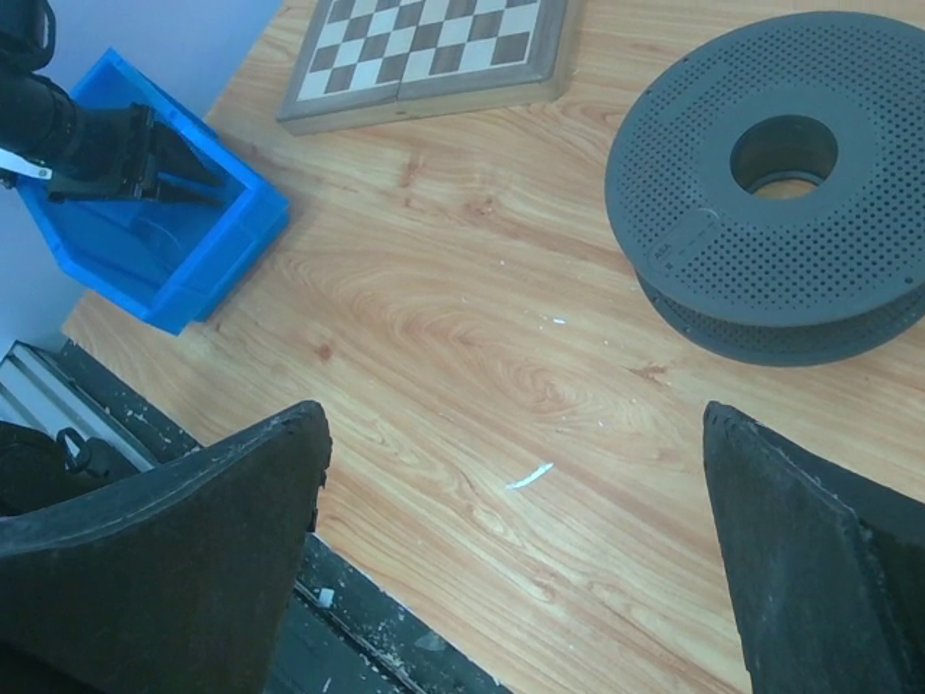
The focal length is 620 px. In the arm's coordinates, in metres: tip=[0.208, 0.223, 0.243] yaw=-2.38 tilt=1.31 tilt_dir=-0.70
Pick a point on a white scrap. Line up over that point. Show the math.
White scrap: at (541, 470)
Spot straight below the gripper: (675, 530)
Gap right in the picture ≈ -0.081 m
Gap up in the picture ≈ 0.040 m
Picture right, in the arm's axes = (cos(yaw), sin(yaw)) = (cos(-2.38), sin(-2.38)) = (-0.724, -0.690)
Picture up, in the arm's axes = (-sin(yaw), cos(yaw)) = (0.690, -0.724)
Move = gap right · picture right + gap up · picture up = -0.081 · (-0.724, -0.690) + 0.040 · (0.690, -0.724) = (0.086, 0.027) m
Goal = tip + move = (0.208, 0.223) + (0.086, 0.027) = (0.294, 0.250) m
Length of the move = √(0.086² + 0.027²) = 0.090 m
Lined up before moving (within 0.02 m)? 0.090 ≥ 0.02, so no
